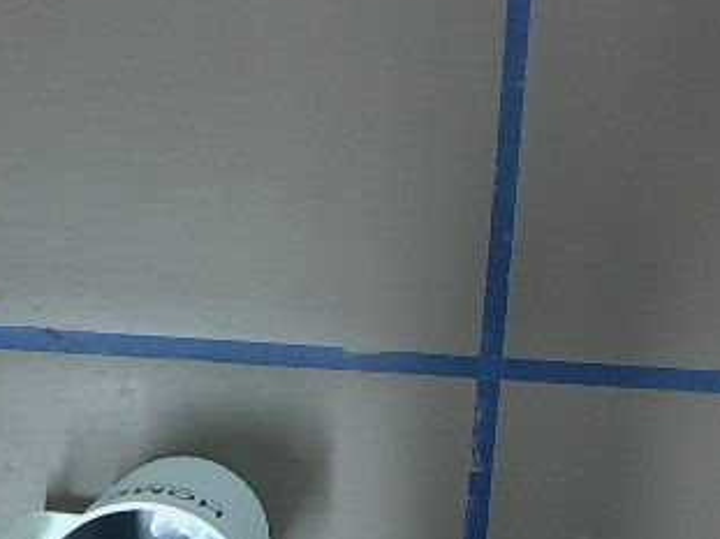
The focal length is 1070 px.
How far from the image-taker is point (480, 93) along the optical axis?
463 millimetres

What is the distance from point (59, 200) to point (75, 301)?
1.73 inches

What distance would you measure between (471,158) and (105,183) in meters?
0.156

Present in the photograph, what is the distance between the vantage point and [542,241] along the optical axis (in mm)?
465

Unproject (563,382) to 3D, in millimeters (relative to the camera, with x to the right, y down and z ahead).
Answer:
(89, 50, 467)

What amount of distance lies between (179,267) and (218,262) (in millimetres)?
17

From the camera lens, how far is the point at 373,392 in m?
0.467

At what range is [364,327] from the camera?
46.6 cm

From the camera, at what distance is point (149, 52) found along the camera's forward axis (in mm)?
462

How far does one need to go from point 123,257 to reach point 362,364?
0.113 meters

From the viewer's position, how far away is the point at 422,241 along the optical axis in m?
0.465

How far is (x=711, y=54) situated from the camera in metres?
0.463

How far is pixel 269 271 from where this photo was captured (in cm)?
46.5

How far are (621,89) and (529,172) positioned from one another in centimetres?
5.2

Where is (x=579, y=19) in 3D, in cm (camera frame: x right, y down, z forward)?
(9.2, -10.4, 46.3)

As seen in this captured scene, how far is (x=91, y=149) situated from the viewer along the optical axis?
0.463 m

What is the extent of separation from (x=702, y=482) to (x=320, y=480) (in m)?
0.168

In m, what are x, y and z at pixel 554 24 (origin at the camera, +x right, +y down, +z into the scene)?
(0.081, -0.102, 0.463)
